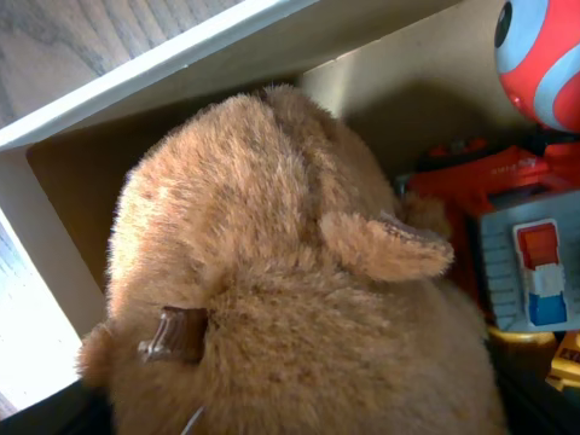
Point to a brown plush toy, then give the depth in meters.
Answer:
[286, 278], 0.067 meters

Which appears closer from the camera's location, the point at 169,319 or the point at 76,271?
the point at 169,319

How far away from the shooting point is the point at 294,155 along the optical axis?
0.243 ft

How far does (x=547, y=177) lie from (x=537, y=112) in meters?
0.019

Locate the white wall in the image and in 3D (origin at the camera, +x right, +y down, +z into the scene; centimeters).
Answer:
[178, 73], at (-2.3, -2.9, 8.2)

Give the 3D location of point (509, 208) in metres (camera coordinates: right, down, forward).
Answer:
(0.057, -0.002, 0.098)

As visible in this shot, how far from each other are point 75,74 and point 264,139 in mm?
149

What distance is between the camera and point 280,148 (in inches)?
2.95

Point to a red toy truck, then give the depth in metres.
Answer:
[540,230], 0.096 metres

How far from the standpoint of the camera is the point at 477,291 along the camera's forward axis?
0.363ft

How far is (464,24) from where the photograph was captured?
0.150m

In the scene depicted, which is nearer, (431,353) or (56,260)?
(431,353)

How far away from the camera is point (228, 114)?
7.9cm

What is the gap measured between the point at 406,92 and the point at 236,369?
137 mm

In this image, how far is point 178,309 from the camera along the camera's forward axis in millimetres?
68

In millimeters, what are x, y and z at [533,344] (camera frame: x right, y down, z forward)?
(83, 43, 127)

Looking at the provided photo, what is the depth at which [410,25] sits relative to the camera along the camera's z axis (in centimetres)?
15.4

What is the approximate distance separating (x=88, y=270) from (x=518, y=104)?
131 millimetres

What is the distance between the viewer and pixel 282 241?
0.069m
